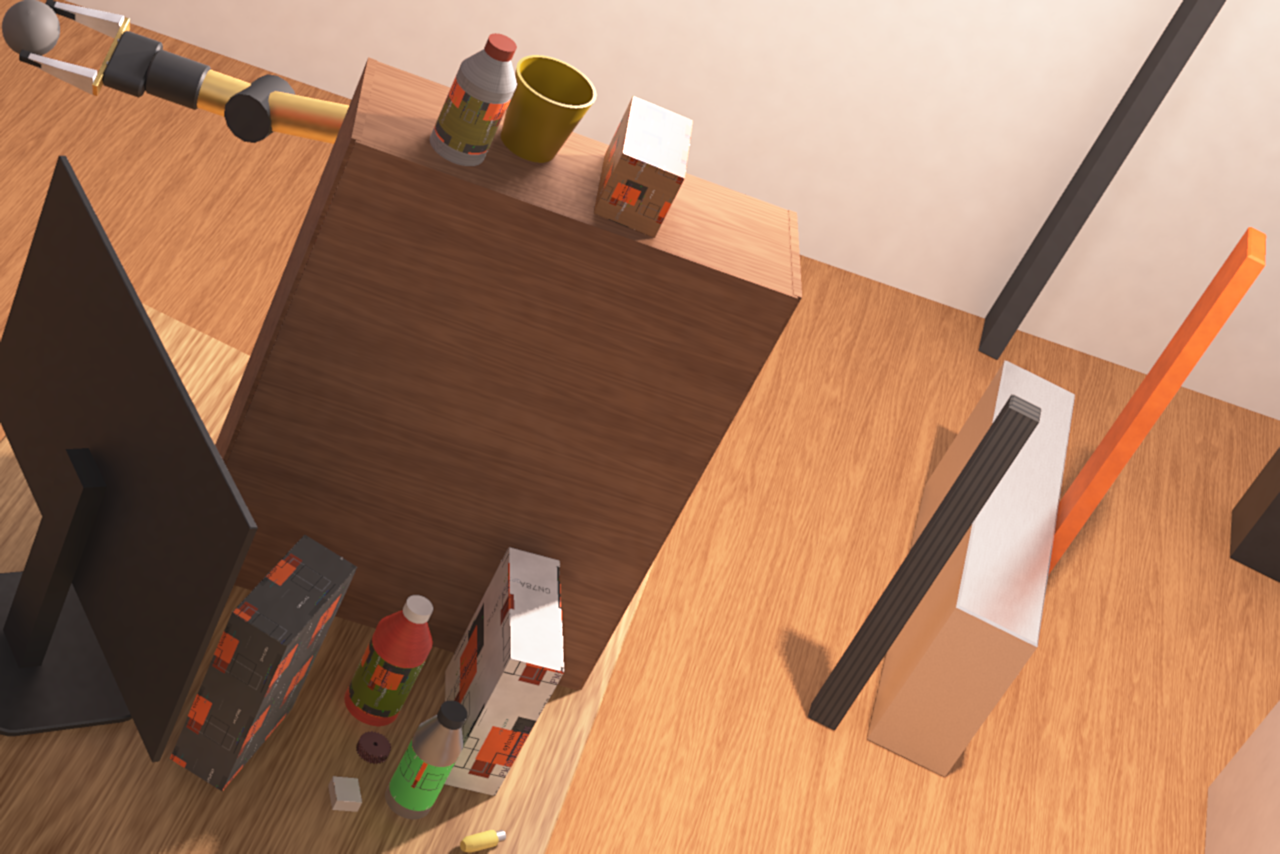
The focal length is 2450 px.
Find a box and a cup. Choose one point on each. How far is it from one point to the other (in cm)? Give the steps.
Box: at (506, 668), depth ≈ 260.3 cm
Cup: at (545, 107), depth ≈ 249.1 cm
Difference in the image plane ≈ 58.3 cm
Depth difference = 260.3 − 249.1 = 11.2 cm
Total distance = √(difference in the image plane² + depth difference²) = √(58.3² + 11.2²) = 59.4 cm
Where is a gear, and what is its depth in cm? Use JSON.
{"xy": [373, 747], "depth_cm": 269.7}
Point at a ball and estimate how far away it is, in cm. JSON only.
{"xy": [30, 27], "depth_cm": 284.2}
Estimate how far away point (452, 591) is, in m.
2.817
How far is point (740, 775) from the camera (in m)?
4.169
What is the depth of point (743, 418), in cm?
495.3
